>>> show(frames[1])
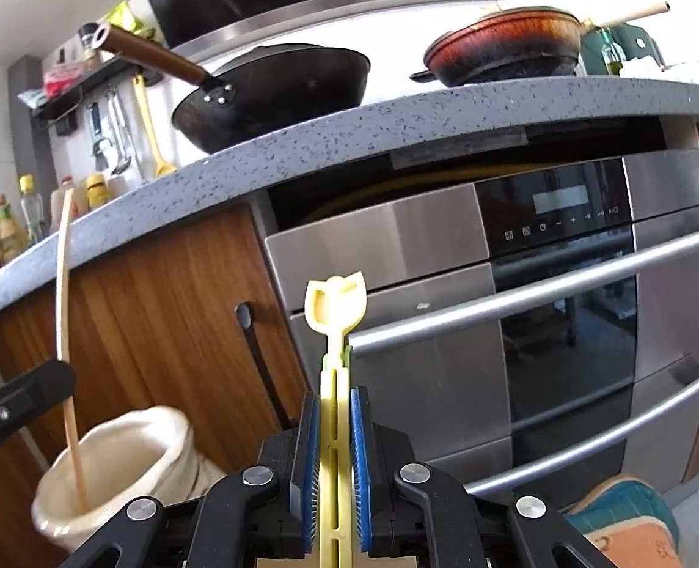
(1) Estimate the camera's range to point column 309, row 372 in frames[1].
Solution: ~366 mm
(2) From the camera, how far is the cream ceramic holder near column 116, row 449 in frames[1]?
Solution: ~143 mm
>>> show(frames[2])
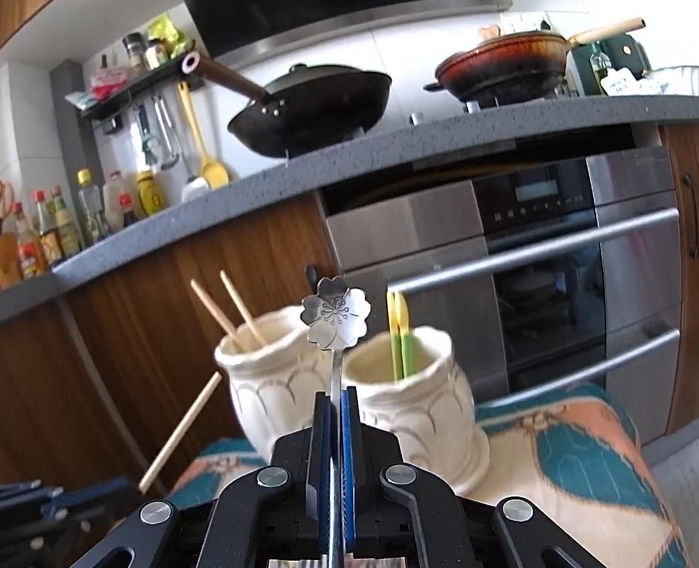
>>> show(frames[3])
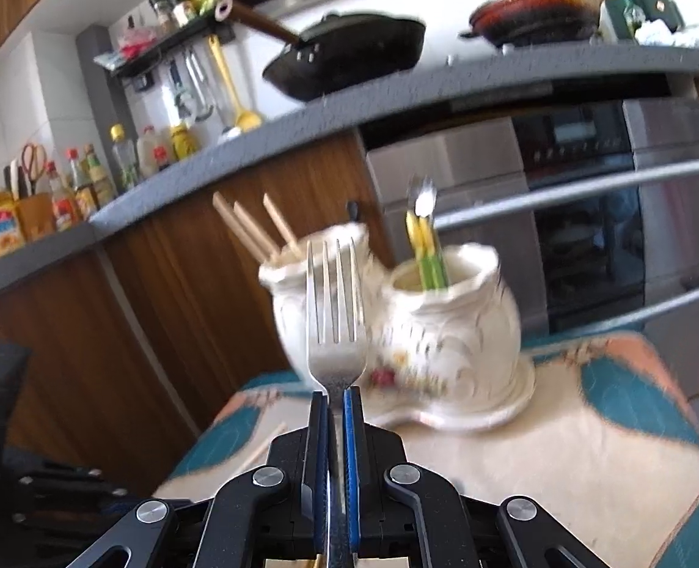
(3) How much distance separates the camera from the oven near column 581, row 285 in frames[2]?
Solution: ~504 mm
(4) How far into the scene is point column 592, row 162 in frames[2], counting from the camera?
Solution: ~456 mm
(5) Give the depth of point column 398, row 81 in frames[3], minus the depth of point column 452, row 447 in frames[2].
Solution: 184 mm
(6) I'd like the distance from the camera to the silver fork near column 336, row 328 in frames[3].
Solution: ~158 mm
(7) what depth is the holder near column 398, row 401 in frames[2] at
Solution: ~217 mm
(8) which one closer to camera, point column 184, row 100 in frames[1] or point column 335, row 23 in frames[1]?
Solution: point column 184, row 100 in frames[1]
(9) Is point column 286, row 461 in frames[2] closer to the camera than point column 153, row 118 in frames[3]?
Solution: yes
